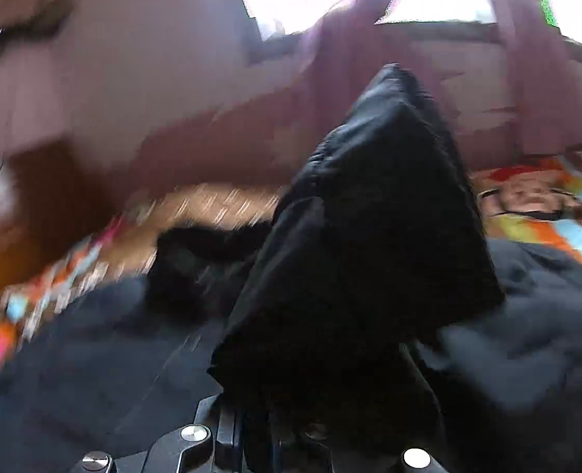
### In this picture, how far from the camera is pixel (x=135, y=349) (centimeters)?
30.7 centimeters

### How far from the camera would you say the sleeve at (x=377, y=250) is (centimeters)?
7.4 centimeters

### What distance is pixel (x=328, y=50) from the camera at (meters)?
0.861 meters

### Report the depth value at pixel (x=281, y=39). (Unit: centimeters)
92.9 centimeters

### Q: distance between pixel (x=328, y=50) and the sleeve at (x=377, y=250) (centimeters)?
98.4 centimeters

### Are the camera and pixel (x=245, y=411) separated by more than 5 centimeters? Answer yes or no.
yes

